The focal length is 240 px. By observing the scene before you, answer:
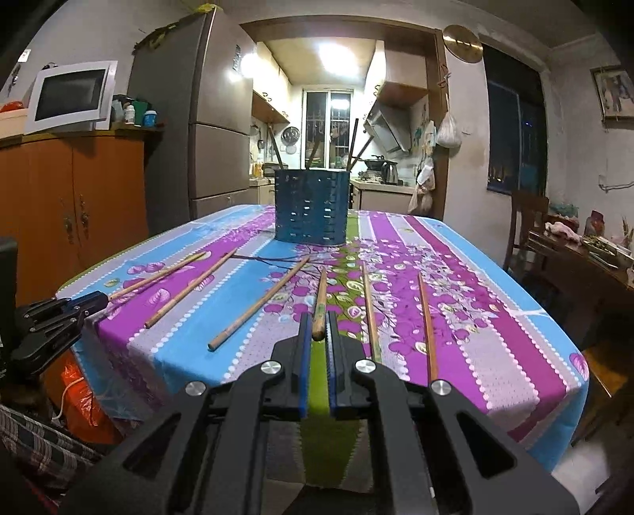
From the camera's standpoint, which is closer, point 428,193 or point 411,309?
point 411,309

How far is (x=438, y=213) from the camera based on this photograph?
61.20 inches

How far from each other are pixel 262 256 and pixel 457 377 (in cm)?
33.5

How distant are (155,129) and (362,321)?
1.186 metres

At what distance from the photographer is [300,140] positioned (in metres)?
3.466

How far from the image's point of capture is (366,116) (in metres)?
2.677

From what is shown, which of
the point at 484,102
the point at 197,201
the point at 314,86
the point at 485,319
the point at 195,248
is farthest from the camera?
the point at 314,86

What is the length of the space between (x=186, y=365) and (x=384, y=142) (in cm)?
306.3

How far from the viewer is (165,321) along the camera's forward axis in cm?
21.6

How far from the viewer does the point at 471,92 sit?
1.176 m

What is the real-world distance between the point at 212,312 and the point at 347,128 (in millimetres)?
3851

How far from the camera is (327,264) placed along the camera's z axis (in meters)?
0.377

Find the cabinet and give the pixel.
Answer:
(112, 178)

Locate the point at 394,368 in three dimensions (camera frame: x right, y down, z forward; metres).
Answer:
(0.061, 0.086, 0.178)

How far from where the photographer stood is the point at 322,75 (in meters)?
2.712

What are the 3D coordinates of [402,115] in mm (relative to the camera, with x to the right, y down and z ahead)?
(879, -1527, 2100)

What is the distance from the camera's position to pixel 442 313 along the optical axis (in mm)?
251

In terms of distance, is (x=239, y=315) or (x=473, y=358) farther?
(x=239, y=315)
